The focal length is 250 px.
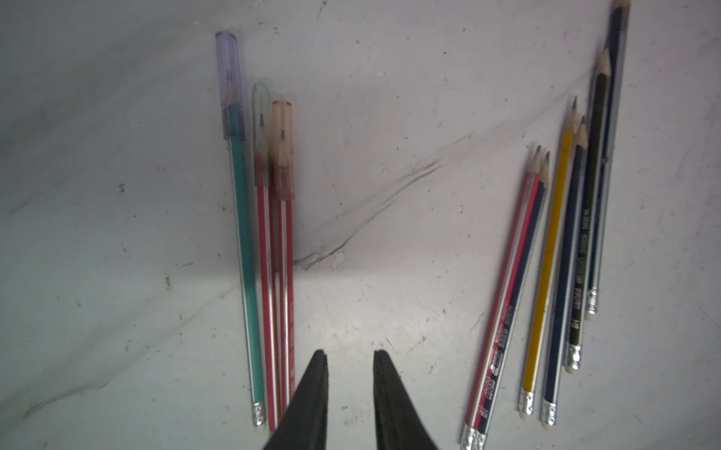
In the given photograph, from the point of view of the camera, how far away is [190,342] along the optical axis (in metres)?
0.147

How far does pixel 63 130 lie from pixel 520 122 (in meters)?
0.246

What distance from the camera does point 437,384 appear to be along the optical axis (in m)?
0.162

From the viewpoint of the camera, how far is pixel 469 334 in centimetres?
15.9

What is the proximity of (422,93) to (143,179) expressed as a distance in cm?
15.7

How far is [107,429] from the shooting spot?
149 mm

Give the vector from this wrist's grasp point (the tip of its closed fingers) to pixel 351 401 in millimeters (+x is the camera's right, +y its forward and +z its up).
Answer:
(-2, 64, -56)

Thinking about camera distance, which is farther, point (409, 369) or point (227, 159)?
point (409, 369)

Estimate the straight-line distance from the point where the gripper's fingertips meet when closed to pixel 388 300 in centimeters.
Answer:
6.1

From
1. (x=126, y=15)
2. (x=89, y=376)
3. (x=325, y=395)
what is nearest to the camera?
(x=325, y=395)

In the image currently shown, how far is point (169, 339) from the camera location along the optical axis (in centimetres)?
14.6

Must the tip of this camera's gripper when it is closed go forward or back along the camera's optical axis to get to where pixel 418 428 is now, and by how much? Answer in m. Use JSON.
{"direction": "back", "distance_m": 0.034}

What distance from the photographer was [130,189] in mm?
135

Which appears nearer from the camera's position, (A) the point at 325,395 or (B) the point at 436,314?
(A) the point at 325,395

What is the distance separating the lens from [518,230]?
14.9 centimetres

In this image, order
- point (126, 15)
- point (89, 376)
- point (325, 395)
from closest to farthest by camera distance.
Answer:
point (325, 395) → point (126, 15) → point (89, 376)

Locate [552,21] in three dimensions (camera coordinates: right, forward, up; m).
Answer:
(0.110, 0.141, 0.104)

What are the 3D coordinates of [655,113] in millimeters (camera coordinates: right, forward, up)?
(181, 152, 61)

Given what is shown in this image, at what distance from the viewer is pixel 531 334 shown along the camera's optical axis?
0.161 m

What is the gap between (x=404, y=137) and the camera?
14.2cm

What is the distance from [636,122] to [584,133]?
37mm

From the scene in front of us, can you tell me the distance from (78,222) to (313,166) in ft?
0.421

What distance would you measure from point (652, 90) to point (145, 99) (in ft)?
0.938

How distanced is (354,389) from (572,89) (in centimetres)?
21.2

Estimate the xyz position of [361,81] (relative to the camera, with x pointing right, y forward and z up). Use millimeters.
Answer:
(4, 137, 71)

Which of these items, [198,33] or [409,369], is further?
[409,369]

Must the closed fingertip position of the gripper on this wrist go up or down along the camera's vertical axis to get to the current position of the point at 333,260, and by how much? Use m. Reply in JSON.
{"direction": "up", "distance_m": 0.029}
